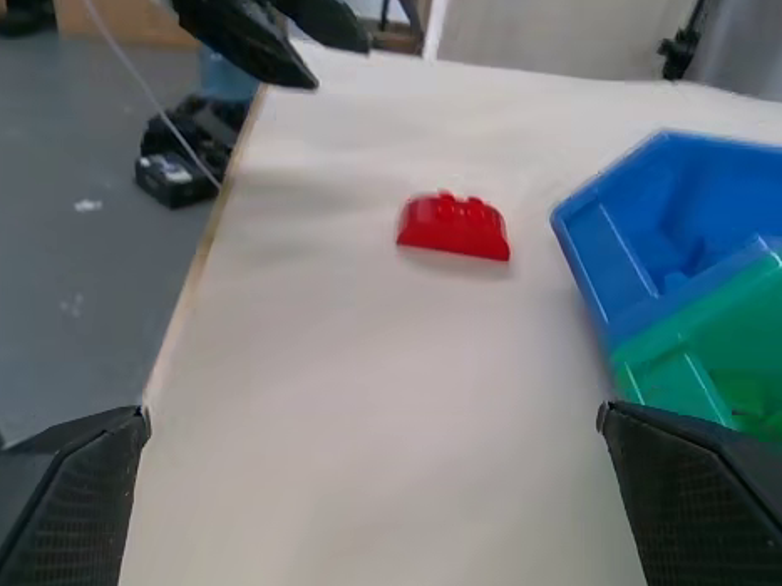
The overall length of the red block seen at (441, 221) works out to 5.4 centimeters.
